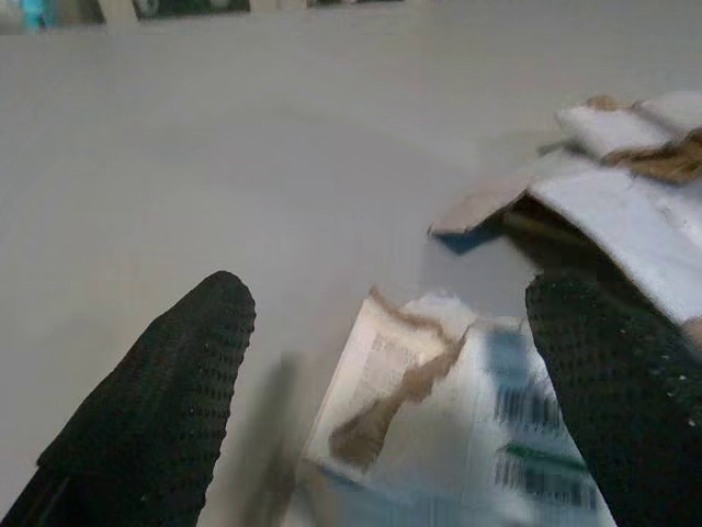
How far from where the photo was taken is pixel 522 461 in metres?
0.124

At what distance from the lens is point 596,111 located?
0.252m

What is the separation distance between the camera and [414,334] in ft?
0.553

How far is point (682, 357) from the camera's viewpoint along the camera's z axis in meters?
0.065

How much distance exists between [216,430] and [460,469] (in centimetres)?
7.7

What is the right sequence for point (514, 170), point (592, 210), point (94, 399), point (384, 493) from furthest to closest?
point (514, 170) > point (592, 210) > point (384, 493) > point (94, 399)

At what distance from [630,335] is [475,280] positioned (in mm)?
134

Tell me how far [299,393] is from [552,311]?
10.2cm

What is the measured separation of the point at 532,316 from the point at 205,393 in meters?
0.072

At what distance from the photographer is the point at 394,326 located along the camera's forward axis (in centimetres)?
16.9

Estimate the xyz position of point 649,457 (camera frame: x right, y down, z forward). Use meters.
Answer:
(0.042, 0.028, 0.063)

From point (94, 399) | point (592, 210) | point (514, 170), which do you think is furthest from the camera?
point (514, 170)

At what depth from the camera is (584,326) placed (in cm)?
8.0

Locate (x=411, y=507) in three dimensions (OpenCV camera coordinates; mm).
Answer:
(15, 66, 119)

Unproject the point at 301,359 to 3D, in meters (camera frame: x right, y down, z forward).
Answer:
(-0.021, 0.038, 0.175)

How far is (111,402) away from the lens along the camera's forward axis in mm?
62

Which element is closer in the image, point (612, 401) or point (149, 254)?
point (612, 401)

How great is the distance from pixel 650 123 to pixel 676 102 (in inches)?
0.85

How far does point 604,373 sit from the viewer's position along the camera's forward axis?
7.3 cm

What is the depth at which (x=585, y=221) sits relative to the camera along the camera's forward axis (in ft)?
0.579

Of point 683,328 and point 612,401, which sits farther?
point 683,328

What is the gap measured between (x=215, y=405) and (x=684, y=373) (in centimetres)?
7.3

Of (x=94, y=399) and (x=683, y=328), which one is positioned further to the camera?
(x=683, y=328)
